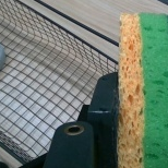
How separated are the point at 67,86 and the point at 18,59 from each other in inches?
3.56

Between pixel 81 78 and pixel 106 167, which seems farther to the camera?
pixel 81 78

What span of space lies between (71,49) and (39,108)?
4.12 inches

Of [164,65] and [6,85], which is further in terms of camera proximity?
[6,85]

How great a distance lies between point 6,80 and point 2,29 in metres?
0.097

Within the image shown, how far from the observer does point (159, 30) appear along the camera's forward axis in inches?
3.53

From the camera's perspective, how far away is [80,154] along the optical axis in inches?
2.44

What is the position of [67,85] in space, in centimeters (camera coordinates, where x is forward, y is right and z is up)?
(35.4, -2.2, -0.2)

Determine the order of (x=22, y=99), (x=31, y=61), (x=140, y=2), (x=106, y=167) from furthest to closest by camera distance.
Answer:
(x=140, y=2)
(x=31, y=61)
(x=22, y=99)
(x=106, y=167)

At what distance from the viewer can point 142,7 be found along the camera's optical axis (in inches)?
16.64

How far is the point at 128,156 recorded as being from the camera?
75mm

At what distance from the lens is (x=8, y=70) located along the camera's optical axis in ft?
1.231

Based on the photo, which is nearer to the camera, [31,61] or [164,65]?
[164,65]

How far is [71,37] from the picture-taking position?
396mm

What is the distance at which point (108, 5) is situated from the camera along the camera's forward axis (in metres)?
0.429

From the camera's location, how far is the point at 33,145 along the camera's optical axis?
1.040 ft

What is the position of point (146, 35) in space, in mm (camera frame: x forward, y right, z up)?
(89, 24, 19)

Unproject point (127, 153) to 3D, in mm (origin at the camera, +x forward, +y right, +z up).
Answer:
(75, 14, -22)

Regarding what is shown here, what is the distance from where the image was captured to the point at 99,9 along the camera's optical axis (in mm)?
425

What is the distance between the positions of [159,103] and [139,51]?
2.2cm

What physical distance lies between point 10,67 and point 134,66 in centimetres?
32.0

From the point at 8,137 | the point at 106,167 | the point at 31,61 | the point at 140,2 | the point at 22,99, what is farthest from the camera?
the point at 140,2

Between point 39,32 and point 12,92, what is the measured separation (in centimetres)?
10.9
